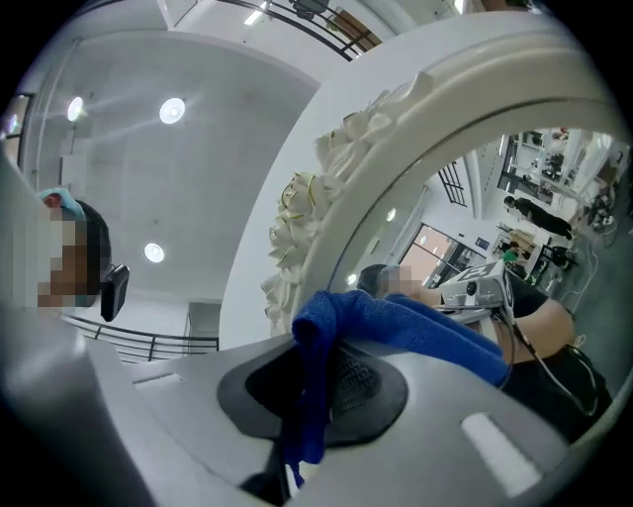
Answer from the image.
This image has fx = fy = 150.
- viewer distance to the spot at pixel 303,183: 4.8 inches
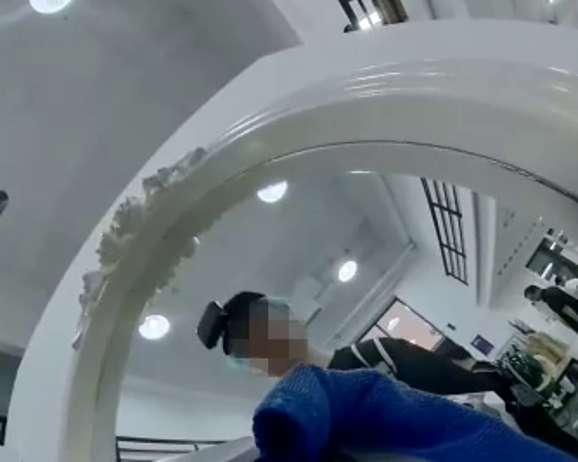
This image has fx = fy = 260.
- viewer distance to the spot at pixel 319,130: 7.7 inches
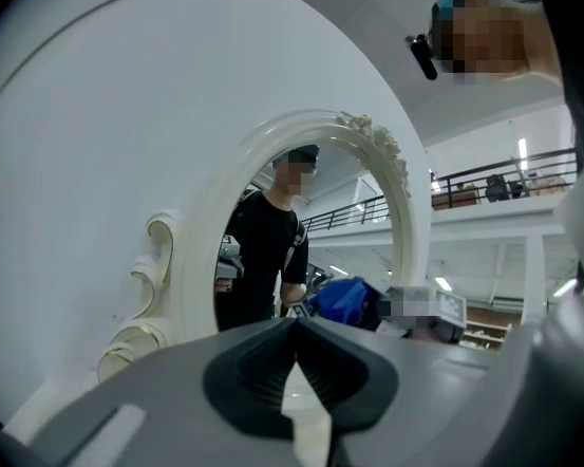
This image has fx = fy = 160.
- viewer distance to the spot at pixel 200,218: 6.4 inches
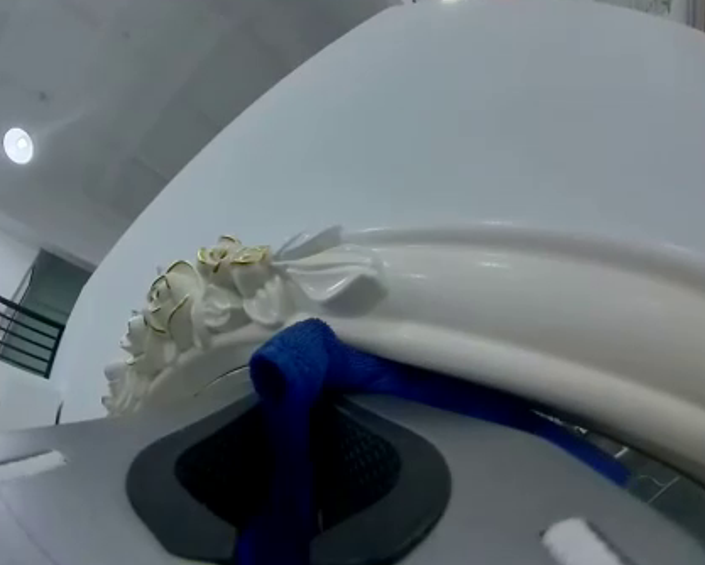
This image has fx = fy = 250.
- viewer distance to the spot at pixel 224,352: 4.9 inches
